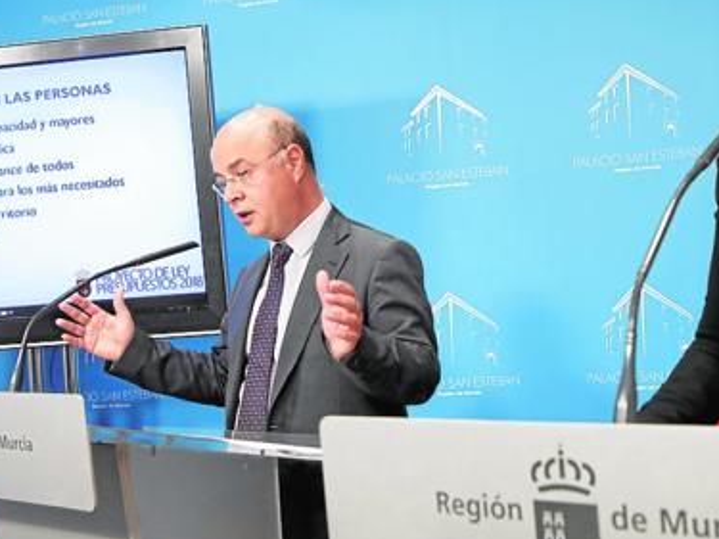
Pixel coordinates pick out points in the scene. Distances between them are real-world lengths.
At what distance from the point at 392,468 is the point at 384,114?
2604 millimetres

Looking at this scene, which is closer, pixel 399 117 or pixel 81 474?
pixel 81 474

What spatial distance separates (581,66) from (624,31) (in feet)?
0.50

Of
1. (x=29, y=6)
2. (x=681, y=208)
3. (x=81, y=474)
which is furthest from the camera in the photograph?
(x=29, y=6)

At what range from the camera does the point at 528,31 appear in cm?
346

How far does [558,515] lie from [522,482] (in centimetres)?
4

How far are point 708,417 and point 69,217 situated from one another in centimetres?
237

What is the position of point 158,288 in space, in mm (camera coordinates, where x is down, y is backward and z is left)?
(56, -3457, 585)

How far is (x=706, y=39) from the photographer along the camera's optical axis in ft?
10.7

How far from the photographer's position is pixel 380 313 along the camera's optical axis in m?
2.42

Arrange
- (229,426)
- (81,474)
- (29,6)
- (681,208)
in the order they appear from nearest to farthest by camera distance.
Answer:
(81,474) → (229,426) → (681,208) → (29,6)

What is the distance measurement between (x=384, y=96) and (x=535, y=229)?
2.05 ft

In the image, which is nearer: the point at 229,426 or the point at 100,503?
the point at 100,503

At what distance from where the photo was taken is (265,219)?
2616mm

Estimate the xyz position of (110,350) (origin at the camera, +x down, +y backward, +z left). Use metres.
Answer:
(0.17, -2.59, 0.54)

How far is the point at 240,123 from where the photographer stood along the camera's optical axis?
270 centimetres

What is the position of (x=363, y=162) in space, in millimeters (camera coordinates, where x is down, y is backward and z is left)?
(-331, -3636, -12)

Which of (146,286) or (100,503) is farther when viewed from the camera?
(146,286)

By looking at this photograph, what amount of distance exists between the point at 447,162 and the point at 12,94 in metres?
1.32

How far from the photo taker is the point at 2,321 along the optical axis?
3.58 m

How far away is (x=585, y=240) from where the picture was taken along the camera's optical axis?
3.42 metres

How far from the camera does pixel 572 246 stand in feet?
11.3

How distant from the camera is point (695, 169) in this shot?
1.39 m
